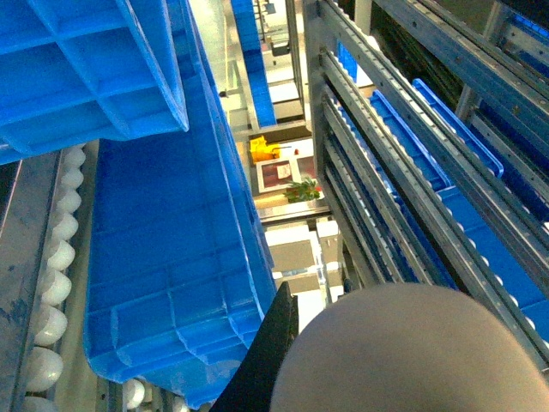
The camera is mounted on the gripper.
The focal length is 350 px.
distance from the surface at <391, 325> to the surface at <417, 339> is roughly 0.6 centimeters
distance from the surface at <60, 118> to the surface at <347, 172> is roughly 110.2 centimeters
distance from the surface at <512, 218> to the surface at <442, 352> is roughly 48.6 centimeters
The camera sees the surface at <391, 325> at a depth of 7.4 centimeters.
